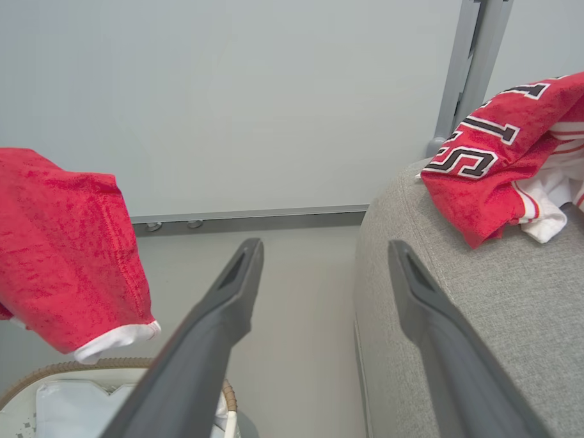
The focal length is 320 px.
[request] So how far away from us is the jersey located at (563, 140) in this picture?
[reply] Looks like 21.6 centimeters.
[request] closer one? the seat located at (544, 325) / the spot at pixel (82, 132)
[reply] I'd say the seat located at (544, 325).
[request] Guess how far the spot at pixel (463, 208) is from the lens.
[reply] Estimated at 22.7 centimeters.
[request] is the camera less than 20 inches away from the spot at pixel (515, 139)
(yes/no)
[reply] yes
